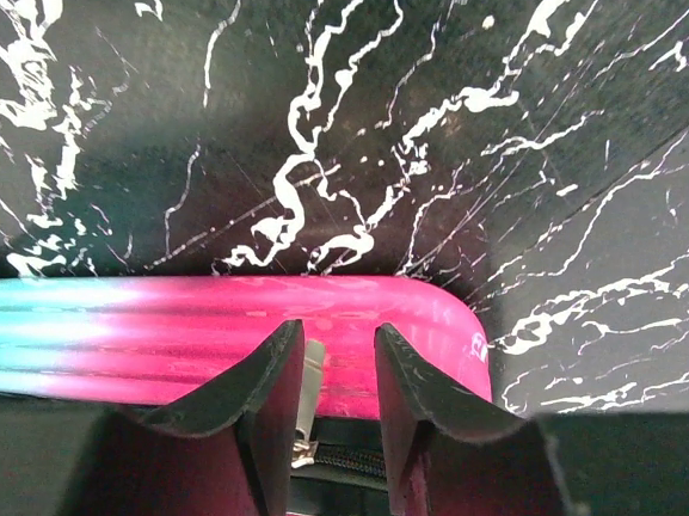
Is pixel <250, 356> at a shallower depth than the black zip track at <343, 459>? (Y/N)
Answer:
Y
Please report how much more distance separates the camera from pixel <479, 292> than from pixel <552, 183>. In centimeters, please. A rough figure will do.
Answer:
6cm
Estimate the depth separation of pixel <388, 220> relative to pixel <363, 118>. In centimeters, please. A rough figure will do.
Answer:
4cm
